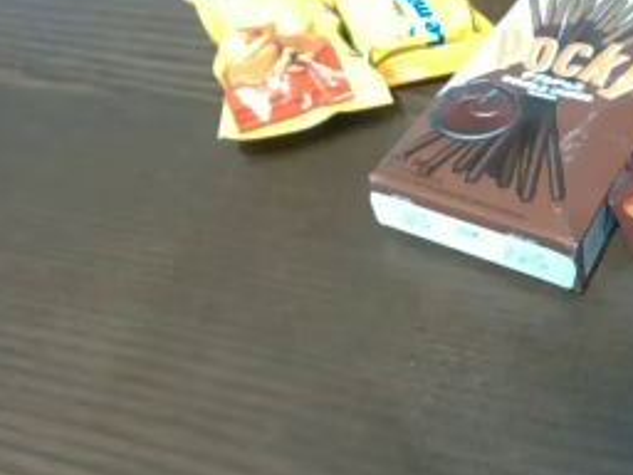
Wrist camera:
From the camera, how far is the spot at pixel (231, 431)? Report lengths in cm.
around 24.7 centimeters
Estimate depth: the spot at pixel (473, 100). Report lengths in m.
around 0.285 meters
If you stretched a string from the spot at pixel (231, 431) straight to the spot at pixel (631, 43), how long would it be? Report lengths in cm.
around 19.7 centimeters
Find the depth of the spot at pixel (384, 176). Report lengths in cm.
around 27.4 centimeters
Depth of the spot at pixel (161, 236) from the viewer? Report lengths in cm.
around 31.0 centimeters
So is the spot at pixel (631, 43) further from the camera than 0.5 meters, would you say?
no
